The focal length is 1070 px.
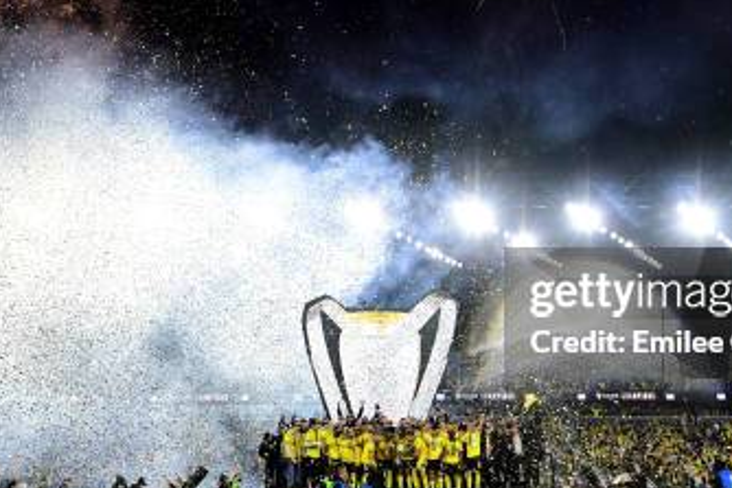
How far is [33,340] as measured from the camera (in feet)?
202

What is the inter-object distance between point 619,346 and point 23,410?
3815 cm

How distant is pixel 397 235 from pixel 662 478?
823 inches

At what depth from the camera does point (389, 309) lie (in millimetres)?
27412

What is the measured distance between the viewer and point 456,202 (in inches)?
2342

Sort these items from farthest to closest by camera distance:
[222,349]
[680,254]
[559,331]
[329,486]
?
[222,349] > [680,254] > [559,331] > [329,486]

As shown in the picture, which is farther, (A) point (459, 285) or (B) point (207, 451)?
(A) point (459, 285)

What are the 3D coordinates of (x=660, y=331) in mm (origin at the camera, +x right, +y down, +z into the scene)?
(11265, 3337, 41215)

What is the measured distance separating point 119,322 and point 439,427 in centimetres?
4136

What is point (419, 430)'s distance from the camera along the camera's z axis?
24962mm

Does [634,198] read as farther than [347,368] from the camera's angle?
Yes

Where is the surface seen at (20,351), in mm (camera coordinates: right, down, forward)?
(-19805, 6125, 62651)

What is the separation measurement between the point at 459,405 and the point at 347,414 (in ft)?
133

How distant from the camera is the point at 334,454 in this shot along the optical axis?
25.1 metres

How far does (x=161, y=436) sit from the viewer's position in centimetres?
6314

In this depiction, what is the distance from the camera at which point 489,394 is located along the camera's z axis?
7061 cm

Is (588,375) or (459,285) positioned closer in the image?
(588,375)

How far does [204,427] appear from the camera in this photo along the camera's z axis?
66.7 m

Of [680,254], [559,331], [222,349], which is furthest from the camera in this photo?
[222,349]

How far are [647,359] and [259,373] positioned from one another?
2653cm

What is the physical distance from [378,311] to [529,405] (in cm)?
436

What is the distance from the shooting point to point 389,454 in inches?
969

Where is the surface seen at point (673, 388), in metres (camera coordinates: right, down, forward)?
(19.29, 9.03, 67.80)
